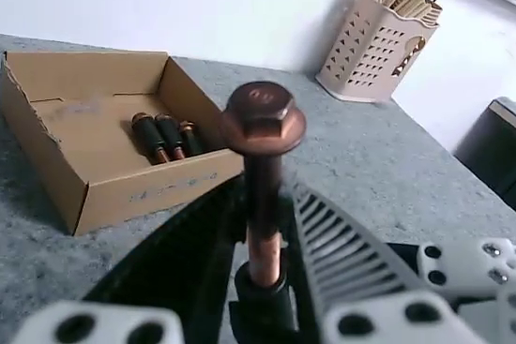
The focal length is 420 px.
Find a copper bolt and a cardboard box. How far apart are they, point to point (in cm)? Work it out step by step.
Copper bolt: pixel (262, 125), depth ≈ 10.1 cm
Cardboard box: pixel (69, 105), depth ≈ 39.6 cm
Offset across the image ≈ 19.1 cm
Depth offset = 39.6 - 10.1 = 29.5 cm
Total distance = √(offset across the image² + depth offset²) = √(19.1² + 29.5²) = 35.1 cm
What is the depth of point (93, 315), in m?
0.07
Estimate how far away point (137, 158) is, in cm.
37.5
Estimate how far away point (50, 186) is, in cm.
30.3
